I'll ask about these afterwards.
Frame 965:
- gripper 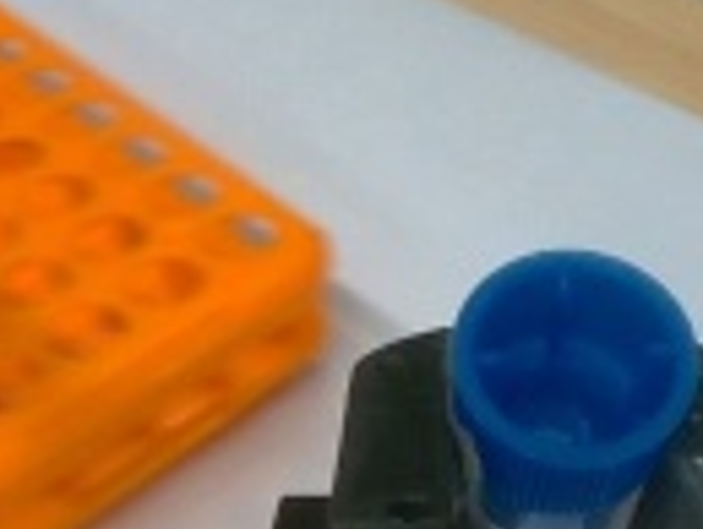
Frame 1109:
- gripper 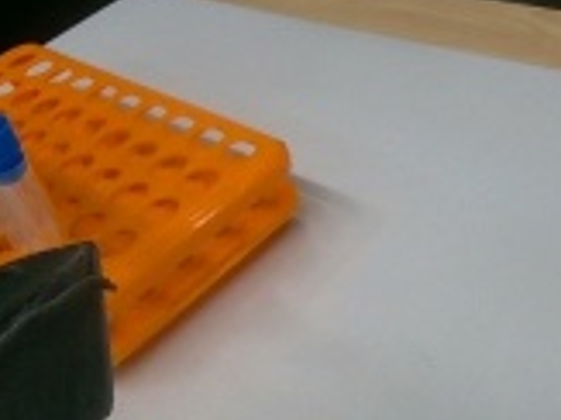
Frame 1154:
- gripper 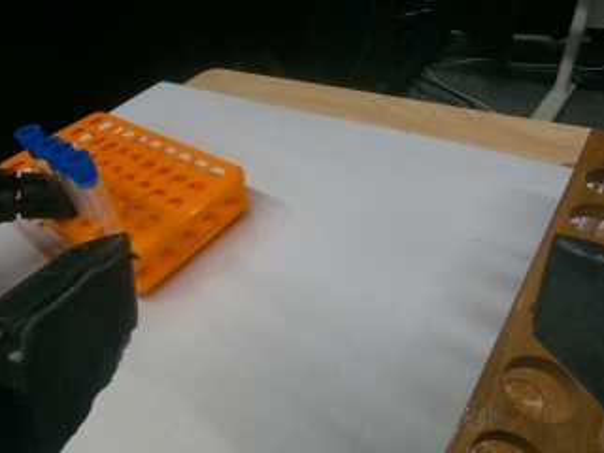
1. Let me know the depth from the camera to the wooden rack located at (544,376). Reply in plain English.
Around 5.5 inches.
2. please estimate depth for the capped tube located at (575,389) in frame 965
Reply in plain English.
3.7 inches or so.
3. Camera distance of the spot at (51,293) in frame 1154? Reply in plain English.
Close to 2.4 inches.
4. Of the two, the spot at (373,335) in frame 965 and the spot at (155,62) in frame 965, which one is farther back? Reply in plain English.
The spot at (155,62) in frame 965, by depth.
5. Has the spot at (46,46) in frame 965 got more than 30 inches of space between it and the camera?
no
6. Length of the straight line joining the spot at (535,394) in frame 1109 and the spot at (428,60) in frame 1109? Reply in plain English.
Close to 9.7 inches.
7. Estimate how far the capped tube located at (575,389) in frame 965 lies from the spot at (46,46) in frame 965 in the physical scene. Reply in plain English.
Around 11.6 inches.
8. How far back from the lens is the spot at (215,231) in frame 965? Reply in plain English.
Around 11.7 inches.
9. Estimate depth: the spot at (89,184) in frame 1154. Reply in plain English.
That's 9.4 inches.
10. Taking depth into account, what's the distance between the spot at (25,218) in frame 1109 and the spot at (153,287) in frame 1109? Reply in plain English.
approx 2.2 inches
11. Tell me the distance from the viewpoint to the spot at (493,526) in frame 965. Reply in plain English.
Close to 3.5 inches.
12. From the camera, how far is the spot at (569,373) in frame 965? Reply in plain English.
It's about 3.6 inches away.
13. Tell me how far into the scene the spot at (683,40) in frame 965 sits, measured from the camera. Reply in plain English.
It's 18.4 inches away.
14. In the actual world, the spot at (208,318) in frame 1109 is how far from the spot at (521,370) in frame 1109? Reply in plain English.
About 5.5 inches.
